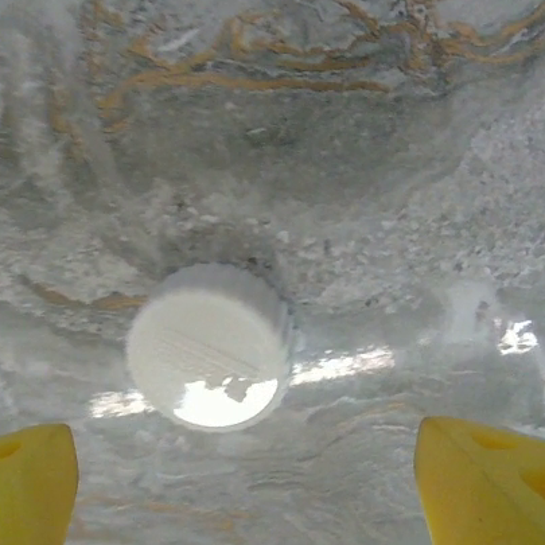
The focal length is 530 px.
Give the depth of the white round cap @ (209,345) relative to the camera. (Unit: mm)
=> About 125 millimeters.
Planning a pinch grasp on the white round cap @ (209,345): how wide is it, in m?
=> About 0.040 meters.
